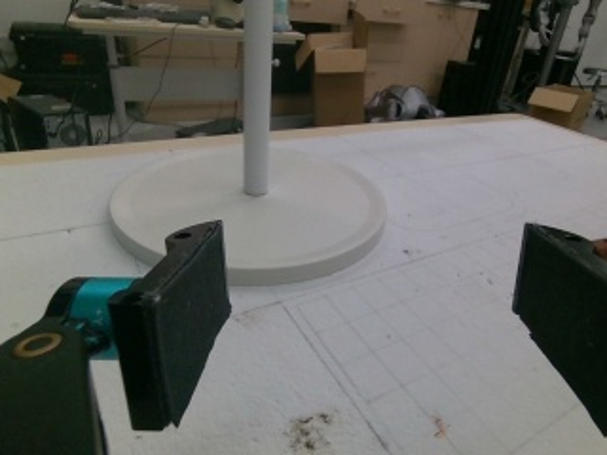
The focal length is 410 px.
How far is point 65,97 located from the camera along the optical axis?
8.064 ft

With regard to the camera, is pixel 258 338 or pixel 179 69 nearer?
pixel 258 338

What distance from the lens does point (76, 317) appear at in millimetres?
78

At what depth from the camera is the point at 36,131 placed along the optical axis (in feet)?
4.946

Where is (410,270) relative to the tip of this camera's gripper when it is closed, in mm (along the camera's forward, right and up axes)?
(161, 55, -21)

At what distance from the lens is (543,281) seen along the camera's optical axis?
0.291ft

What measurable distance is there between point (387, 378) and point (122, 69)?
76.29 inches

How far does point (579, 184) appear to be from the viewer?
43.1 centimetres

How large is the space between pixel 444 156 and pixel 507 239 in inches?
7.39

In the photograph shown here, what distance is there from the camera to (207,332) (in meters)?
0.091

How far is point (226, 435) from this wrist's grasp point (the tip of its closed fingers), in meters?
0.106

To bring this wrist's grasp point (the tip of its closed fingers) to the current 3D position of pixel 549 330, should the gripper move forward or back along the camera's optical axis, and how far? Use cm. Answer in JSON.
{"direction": "back", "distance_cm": 2.7}

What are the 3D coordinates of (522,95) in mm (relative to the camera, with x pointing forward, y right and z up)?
(3385, 1875, 1129)

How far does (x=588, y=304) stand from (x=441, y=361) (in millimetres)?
145

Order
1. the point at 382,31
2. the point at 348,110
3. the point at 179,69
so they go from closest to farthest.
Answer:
the point at 179,69 → the point at 348,110 → the point at 382,31

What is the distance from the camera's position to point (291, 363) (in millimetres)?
201

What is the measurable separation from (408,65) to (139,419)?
130.17 inches

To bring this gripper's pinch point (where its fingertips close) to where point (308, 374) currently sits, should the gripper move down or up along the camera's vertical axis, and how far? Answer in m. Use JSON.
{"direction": "down", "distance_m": 0.062}

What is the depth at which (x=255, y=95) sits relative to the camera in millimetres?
293

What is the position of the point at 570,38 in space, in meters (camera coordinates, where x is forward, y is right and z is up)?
(3.454, 2.354, 1.670)

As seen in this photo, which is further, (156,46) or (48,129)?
(156,46)

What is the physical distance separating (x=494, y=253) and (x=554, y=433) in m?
0.148

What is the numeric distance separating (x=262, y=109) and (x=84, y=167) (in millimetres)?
187

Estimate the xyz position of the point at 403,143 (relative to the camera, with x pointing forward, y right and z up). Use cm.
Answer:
(50.9, 12.5, 10.6)

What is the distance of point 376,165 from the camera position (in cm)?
43.4

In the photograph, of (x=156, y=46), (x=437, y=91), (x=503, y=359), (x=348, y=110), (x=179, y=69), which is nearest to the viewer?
(x=503, y=359)

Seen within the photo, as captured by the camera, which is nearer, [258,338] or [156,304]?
[156,304]
